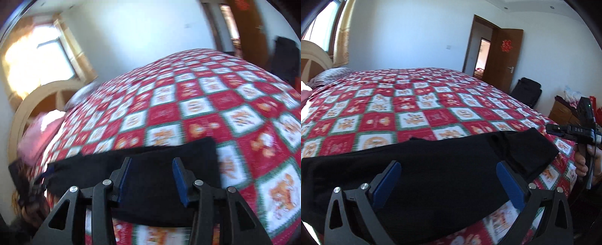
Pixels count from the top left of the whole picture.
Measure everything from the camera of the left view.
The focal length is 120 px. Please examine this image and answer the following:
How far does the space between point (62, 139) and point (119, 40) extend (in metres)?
2.151

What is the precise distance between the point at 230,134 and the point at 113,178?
213 mm

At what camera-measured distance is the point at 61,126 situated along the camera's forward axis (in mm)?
773

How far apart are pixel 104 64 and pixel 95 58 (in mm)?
277

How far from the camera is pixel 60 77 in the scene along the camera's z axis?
1.350 meters

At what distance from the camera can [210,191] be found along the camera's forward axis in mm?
63

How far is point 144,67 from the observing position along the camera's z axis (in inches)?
45.92

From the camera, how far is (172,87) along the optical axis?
445 millimetres

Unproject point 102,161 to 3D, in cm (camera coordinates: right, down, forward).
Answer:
(-11.6, 7.7, 25.4)

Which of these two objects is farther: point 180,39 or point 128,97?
point 180,39

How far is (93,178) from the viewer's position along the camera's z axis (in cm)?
22.9

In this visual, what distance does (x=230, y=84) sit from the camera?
1.039 ft

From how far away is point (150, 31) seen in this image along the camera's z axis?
1578 millimetres

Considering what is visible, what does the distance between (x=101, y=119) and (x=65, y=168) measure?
0.285 meters

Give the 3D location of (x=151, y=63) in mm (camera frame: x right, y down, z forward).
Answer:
(5, -778, 1208)

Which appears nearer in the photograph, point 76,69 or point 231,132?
point 231,132

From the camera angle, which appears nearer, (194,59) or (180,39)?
(194,59)
